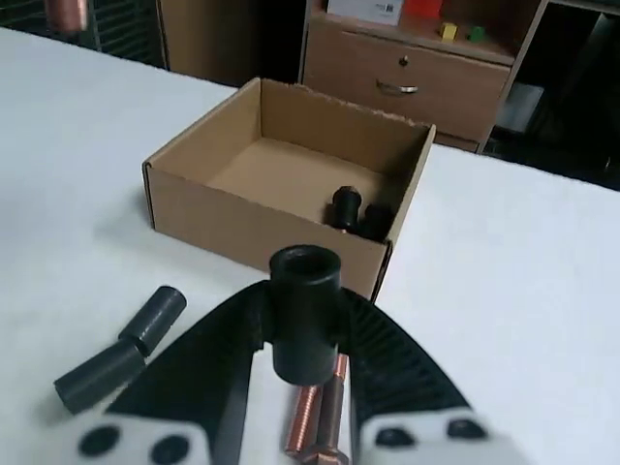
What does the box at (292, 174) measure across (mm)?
roughly 154 mm
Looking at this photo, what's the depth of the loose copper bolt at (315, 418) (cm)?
roughly 20.1 cm
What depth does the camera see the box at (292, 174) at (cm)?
roughly 35.7 cm
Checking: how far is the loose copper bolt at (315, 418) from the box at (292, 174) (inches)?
roughly 8.1 in
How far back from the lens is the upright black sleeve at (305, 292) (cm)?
roughly 11.6 cm
